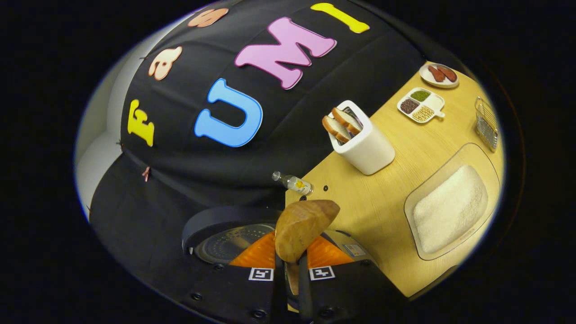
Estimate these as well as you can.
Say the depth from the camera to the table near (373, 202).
about 36.1 cm
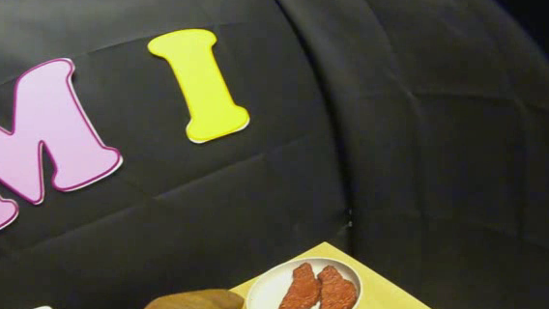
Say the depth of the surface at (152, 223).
about 62.4 cm
